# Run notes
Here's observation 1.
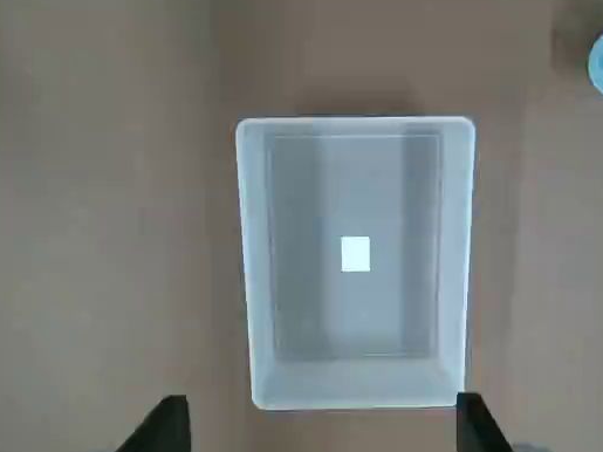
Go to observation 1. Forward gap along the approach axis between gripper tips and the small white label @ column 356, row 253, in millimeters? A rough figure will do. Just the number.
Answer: 427
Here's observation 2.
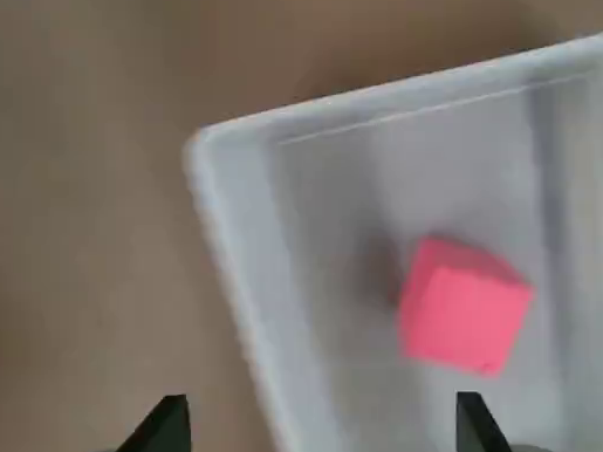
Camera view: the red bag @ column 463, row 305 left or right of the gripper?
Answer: right
